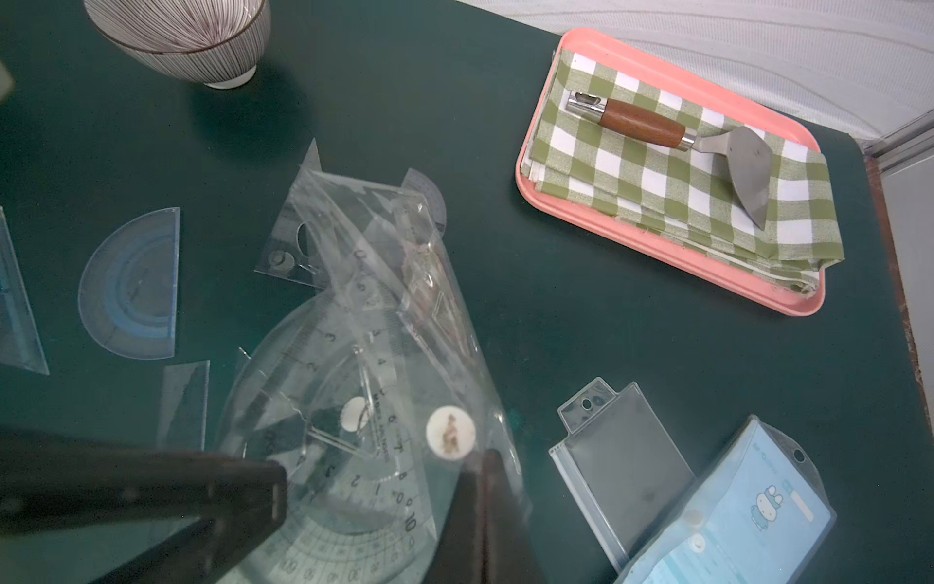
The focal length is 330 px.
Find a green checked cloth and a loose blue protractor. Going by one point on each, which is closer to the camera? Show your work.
Green checked cloth: pixel (657, 192), depth ≈ 31.8 cm
Loose blue protractor: pixel (134, 291), depth ≈ 22.8 cm
Compare the depths: 22.8 < 31.8
Answer: loose blue protractor
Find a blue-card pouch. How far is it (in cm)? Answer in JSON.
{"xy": [733, 515], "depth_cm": 24.2}
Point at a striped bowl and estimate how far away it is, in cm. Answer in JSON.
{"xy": [188, 36], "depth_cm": 26.7}
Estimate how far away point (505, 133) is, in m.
0.323
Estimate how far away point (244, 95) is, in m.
0.288
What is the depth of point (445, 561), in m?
0.060
